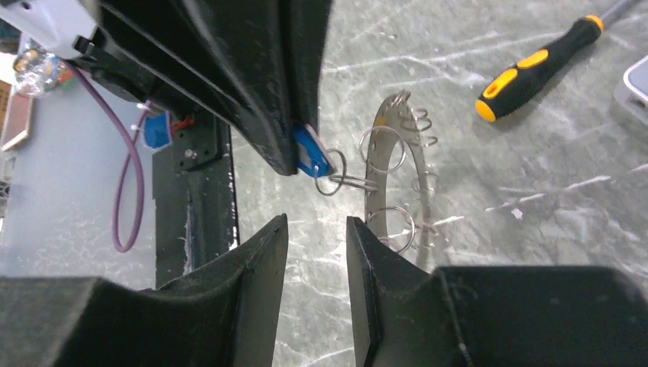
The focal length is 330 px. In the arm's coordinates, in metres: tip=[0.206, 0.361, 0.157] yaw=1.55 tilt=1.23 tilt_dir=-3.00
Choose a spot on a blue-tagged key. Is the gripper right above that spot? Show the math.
Blue-tagged key: at (313, 156)
Where the gripper would land: (398, 255)
Gap right in the image ≈ 0.018 m, after correcting for the viewing angle (in raw pixels, the point is left of the landing spot)
Gap up in the image ≈ 0.015 m
Image right, in the arm's axes = (cos(yaw), sin(yaw)) = (cos(1.55), sin(1.55)) = (0.021, 1.000)
Image up, in the arm's axes = (-sin(yaw), cos(yaw)) = (-1.000, 0.021)
Move = gap right × image right + gap up × image up = 0.018 × (0.021, 1.000) + 0.015 × (-1.000, 0.021) = (-0.015, 0.018) m
Goal = tip + move = (0.206, 0.361) + (-0.015, 0.018) = (0.191, 0.379) m
Distance to move = √((-0.015)² + 0.018²) = 0.023 m
Lined up (within 0.02 m)? 0.023 ≥ 0.02, so no
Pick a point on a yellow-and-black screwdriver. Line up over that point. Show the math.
Yellow-and-black screwdriver: at (523, 79)
Where the gripper would land: (398, 255)
Gap right in the image ≈ 0.109 m
Gap up in the image ≈ 0.119 m
Image right, in the arm's axes = (cos(yaw), sin(yaw)) = (cos(1.55), sin(1.55)) = (0.021, 1.000)
Image up, in the arm's axes = (-sin(yaw), cos(yaw)) = (-1.000, 0.021)
Move = gap right × image right + gap up × image up = 0.109 × (0.021, 1.000) + 0.119 × (-1.000, 0.021) = (-0.117, 0.111) m
Goal = tip + move = (0.206, 0.361) + (-0.117, 0.111) = (0.089, 0.472) m
Distance to move = √((-0.117)² + 0.111²) = 0.161 m
Already lined up (within 0.02 m)? 0.161 ≥ 0.02, so no
